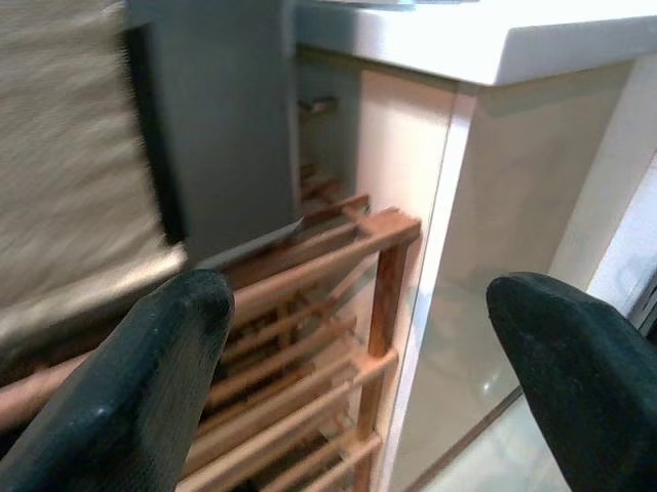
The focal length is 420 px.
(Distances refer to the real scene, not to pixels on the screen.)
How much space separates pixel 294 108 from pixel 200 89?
2.51 inches

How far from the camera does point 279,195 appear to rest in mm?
272

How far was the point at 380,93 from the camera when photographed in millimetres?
337

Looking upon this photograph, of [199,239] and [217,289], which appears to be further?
[199,239]

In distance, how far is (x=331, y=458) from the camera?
1.941ft

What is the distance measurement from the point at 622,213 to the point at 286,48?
0.727m

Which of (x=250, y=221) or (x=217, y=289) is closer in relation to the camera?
(x=217, y=289)

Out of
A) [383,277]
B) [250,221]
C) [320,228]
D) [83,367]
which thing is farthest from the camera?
[383,277]

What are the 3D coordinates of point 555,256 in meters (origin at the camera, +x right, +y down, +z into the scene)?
(0.316, 0.016, 0.593)

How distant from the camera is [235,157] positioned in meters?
0.236

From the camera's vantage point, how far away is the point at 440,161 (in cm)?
32.0

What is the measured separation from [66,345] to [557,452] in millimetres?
251

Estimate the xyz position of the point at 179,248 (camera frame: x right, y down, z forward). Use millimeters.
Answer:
(-87, 2, 238)

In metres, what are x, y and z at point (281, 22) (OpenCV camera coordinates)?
(-0.027, -0.119, 0.223)

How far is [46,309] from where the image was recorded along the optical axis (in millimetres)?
207

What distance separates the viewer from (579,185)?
508mm

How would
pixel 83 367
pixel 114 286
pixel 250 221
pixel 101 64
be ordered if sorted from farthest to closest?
pixel 250 221 → pixel 114 286 → pixel 101 64 → pixel 83 367

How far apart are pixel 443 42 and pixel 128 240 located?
223 millimetres

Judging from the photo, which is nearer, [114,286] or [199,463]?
[114,286]

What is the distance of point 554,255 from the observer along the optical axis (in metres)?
0.587

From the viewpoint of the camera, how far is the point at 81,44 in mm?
168

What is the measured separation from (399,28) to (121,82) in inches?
7.48

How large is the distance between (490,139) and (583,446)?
278 millimetres
